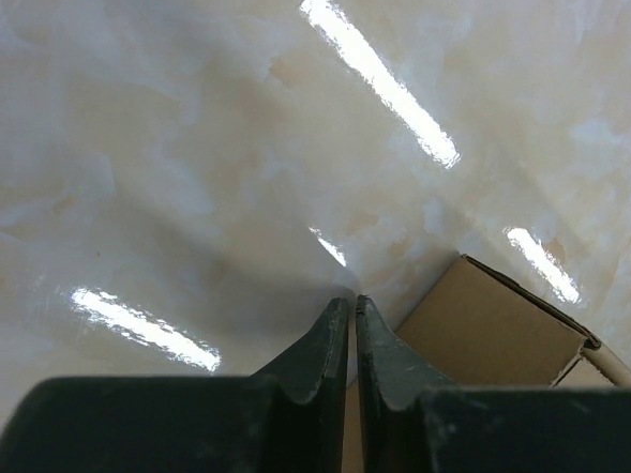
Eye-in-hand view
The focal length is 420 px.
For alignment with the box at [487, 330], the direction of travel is right.
